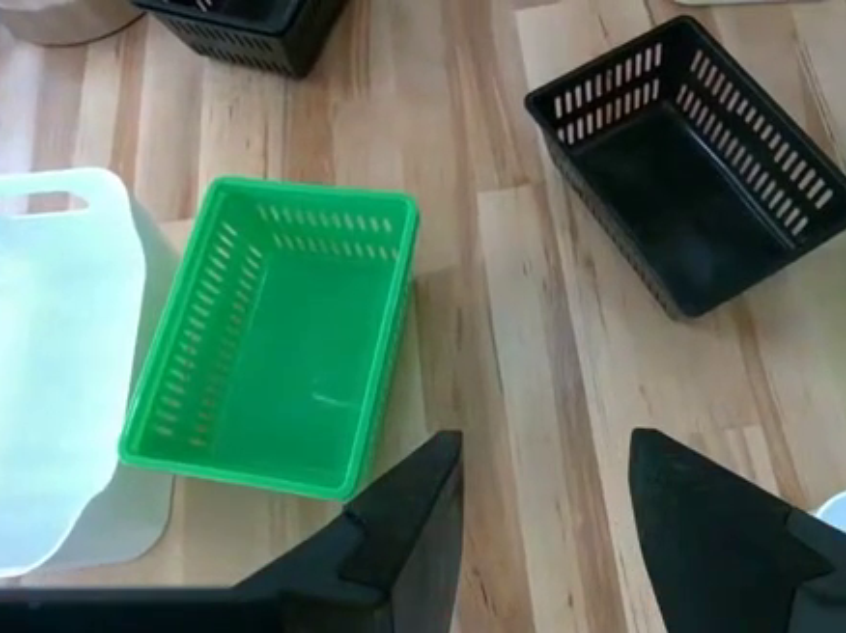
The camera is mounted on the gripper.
(1) What vertical correction in the tool frame aligns the tool tip with the black basket at x=717, y=195? (Unit: inches)
Solution: up 0.6 inches
(2) Give the along-axis distance from the fingertip plane to the black basket at x=717, y=195. (Unit: inches)
Solution: 11.7 inches
(3) how much to nudge the hand left or right for the black basket at x=717, y=195
(Unit: inches)
Solution: right 4.9 inches
(4) Robot self-check: advance 20 inches in gripper direction; still short of the white basket at x=18, y=302? (yes/no)
Solution: no
(5) Is the green basket at x=263, y=388 still farther away than 20 inches along the line the tool tip is pointing? (yes/no)
Solution: no
(6) Left or right of the claw is the green basket at x=263, y=388?
Solution: left
(7) For the next grasp on the white basket at x=18, y=302, shift left or shift right?
Solution: left
